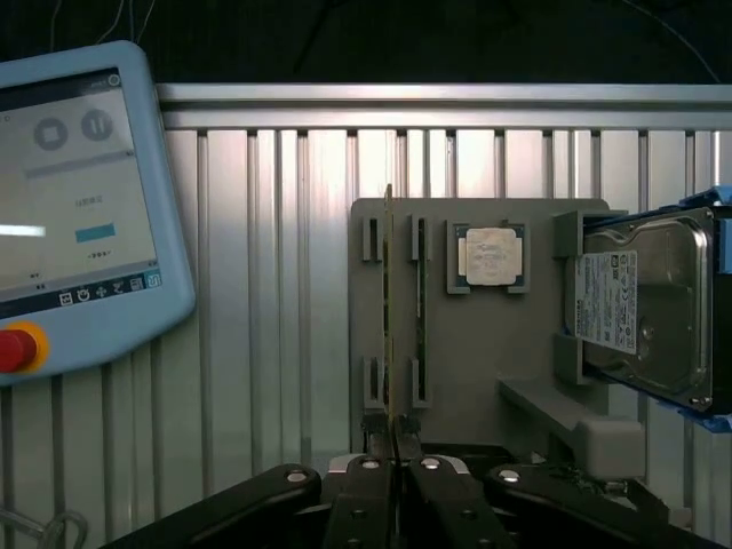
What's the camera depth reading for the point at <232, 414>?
35.9 cm

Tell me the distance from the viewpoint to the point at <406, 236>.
35.3 cm

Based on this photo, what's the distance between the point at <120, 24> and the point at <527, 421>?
138.9 cm

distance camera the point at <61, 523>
35.2 cm

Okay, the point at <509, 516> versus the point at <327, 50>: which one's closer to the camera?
The point at <509, 516>

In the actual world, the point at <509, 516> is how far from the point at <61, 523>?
39.9 cm

